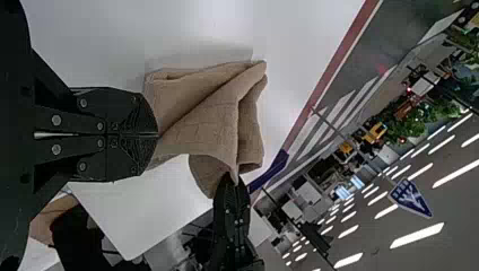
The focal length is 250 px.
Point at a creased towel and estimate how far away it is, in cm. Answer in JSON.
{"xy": [201, 99], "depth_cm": 33.6}
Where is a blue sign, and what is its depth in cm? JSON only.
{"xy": [405, 195], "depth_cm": 290.3}
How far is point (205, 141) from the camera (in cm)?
31.0
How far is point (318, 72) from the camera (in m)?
0.616
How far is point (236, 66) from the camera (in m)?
0.354
